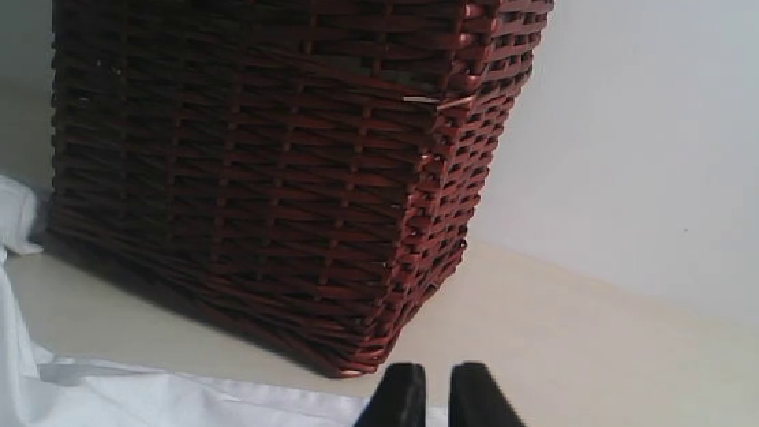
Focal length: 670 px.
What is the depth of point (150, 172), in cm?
44.9
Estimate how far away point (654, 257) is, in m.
0.674
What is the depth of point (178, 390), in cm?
40.7
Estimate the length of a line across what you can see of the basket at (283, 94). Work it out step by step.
Real size ≈ 31.2 cm
Edges: (55, 149), (493, 149)
Size in the image = 493 - 55 = 438 px
